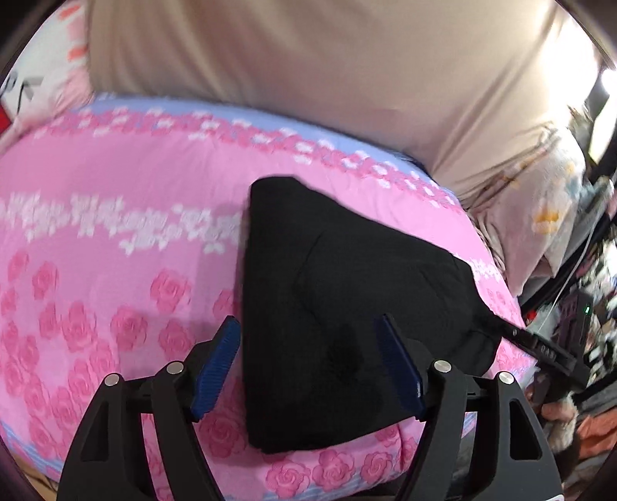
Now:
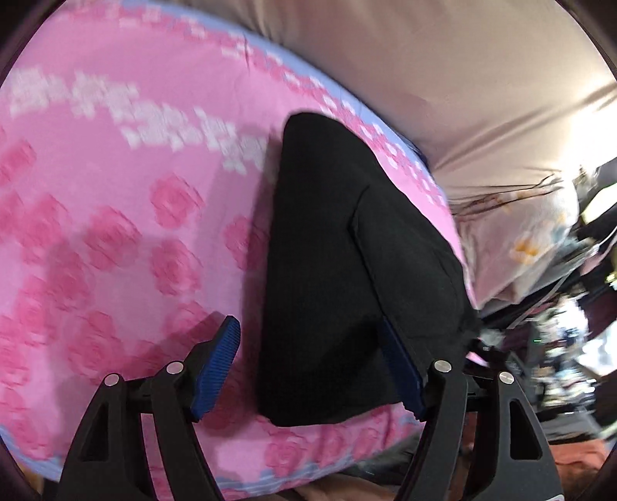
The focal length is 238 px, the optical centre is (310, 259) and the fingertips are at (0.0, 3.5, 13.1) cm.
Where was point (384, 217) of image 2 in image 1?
[343, 257]
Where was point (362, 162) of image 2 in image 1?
[316, 210]
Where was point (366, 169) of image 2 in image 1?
[320, 216]
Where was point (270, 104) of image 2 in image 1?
[241, 175]
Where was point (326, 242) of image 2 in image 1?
[280, 302]
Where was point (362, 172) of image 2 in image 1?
[316, 221]
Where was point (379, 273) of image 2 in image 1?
[333, 318]
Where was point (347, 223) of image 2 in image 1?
[297, 281]
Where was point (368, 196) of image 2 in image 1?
[323, 242]
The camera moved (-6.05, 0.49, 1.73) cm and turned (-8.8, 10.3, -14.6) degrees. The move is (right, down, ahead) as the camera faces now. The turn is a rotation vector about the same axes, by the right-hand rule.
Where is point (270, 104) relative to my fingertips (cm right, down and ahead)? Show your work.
Match in image 1: (241, 175)
Lens distortion: significant, but it mostly cancels in the depth
Corrected for the turn = (241, 175) rotated by (8.8, -10.3, 14.6) degrees = (217, 101)
Disparity in x = 217 - 270 = -53 px
Pixels from centre = 217 - 310 = -93 px
Depth = (focal length * move right - pixels from centre * move ahead) / disparity = (238 * (-6.05) - (-93) * 1.73) / (-53) = (-1439.9 - (-160.89)) / (-53) = -1279.01 / (-53) = 24.1 cm
Right of the camera ≈ -4.8 cm
Down from the camera ≈ -18.7 cm
From the fingertips = (right, down, depth) - fingertips = (-4.8, -18.7, 24.1) - (0.0, 3.5, 13.1) = (-4.8, -22.2, 11.0) cm
Between the fingers? no
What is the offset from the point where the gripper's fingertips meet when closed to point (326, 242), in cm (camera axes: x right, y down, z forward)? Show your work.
Match in image 1: (280, 302)
Lens distortion: small
Corrected for the turn = (280, 302) rotated by (8.8, -10.3, 14.6) degrees = (230, 252)
Disparity in x = 230 - 326 = -96 px
Pixels from centre = 230 - 310 = -80 px
Depth = (focal length * move right - pixels from centre * move ahead) / disparity = (238 * (-6.05) - (-80) * 1.73) / (-96) = (-1439.9 - (-138.4)) / (-96) = -1301.5 / (-96) = 13.6 cm
Right of the camera = (x - centre x) * depth / focal length = (326 - 310) * 13.6 / 238 = 0.9 cm
Down from the camera = (y - centre y) * depth / focal length = (242 - 259) * 13.6 / 238 = -1.0 cm
From the fingertips = (right, down, depth) - fingertips = (0.9, -1.0, 13.6) - (0.0, 3.5, 13.1) = (0.9, -4.5, 0.5) cm
Between the fingers? no
